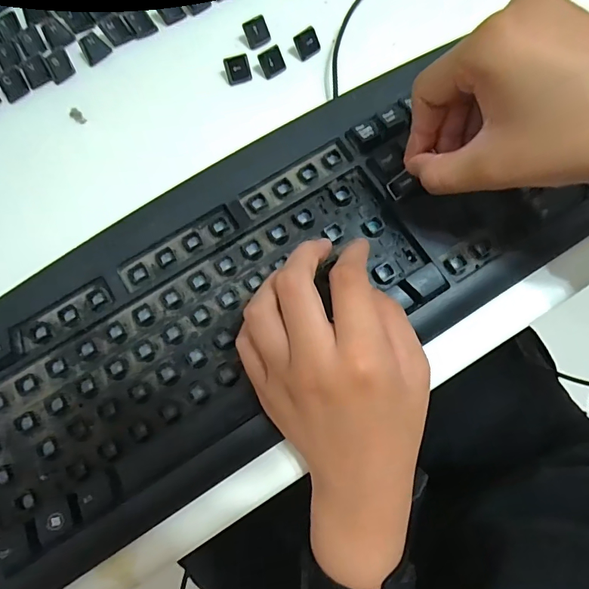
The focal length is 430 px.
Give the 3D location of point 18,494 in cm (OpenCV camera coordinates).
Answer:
(-15.0, 10.8, 23.3)

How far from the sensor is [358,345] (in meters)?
0.190

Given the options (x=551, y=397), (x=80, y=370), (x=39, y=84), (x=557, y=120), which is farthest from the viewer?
(x=551, y=397)

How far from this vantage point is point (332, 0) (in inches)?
13.06

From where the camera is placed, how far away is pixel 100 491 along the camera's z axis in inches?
8.82

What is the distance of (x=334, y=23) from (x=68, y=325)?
11.28 inches

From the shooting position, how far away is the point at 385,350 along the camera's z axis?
19.3 cm

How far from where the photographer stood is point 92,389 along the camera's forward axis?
248mm

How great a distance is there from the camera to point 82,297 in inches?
10.21

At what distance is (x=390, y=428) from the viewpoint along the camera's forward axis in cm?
19.8

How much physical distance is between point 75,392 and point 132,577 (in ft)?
0.349

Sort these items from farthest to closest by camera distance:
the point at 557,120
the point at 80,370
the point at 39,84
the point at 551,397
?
the point at 551,397 → the point at 39,84 → the point at 80,370 → the point at 557,120

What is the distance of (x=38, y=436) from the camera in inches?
9.52

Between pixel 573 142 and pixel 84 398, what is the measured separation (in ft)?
0.898

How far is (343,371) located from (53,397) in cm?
17.1

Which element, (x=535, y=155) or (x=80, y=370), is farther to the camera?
(x=80, y=370)

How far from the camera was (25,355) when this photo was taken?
0.248 metres

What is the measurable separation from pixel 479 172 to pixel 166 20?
270mm

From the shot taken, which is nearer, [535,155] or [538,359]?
[535,155]

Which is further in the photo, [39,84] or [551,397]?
[551,397]

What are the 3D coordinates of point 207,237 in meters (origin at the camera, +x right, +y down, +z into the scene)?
(-0.055, -0.036, 0.269)

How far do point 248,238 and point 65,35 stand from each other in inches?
8.61

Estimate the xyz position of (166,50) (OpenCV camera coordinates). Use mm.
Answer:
(-98, -188, 330)
